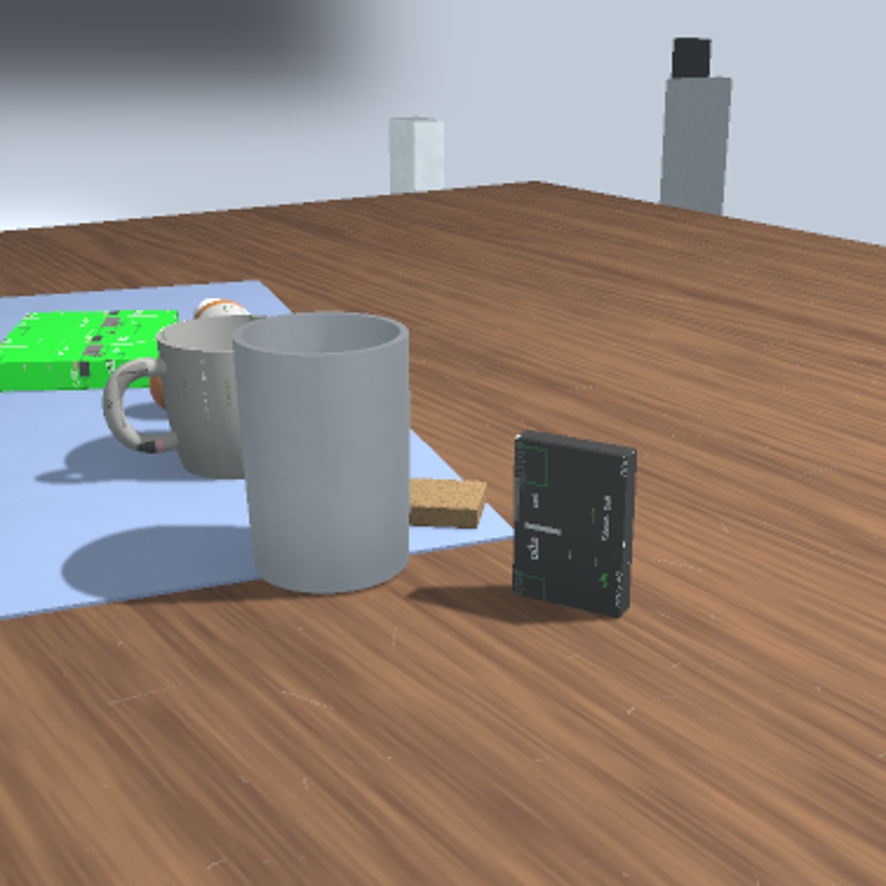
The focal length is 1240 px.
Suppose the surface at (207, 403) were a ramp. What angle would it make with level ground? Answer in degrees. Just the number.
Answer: 87
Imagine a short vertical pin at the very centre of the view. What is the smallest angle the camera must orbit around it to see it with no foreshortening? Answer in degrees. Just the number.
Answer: 20
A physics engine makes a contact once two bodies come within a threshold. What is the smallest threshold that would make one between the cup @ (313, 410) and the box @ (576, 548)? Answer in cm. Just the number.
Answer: 5.1
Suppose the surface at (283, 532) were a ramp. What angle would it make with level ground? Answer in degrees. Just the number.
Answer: 88
